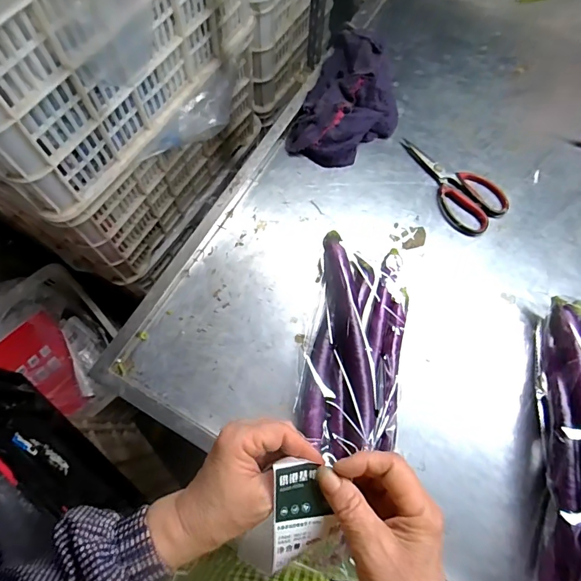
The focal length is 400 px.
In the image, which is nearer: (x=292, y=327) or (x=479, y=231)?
(x=292, y=327)

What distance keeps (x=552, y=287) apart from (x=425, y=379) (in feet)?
0.782

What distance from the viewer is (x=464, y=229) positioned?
59.9cm

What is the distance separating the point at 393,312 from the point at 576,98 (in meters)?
0.518

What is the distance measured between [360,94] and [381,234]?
23.3cm

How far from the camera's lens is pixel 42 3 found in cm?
46.2

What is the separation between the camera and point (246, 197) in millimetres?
613

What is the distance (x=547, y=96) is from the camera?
684mm

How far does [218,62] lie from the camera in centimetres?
81.7

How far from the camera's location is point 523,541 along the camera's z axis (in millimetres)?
461

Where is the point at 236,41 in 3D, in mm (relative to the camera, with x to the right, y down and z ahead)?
(-113, -520, 835)

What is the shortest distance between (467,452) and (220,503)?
34.8 cm

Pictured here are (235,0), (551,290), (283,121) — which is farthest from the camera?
(235,0)

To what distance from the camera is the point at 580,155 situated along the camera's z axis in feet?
2.129

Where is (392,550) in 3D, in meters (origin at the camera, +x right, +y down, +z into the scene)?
(0.067, 0.171, 0.262)

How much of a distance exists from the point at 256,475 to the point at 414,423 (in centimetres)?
26.7

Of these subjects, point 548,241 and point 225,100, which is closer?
point 548,241

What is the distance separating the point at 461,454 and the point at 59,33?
0.730 metres

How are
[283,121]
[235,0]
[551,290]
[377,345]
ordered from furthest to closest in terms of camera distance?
[235,0] > [283,121] > [551,290] > [377,345]

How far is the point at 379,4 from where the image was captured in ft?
2.479

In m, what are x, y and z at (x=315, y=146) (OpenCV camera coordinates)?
(0.039, -0.223, 0.618)

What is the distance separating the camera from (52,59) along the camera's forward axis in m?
0.514

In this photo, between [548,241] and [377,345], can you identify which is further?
[548,241]
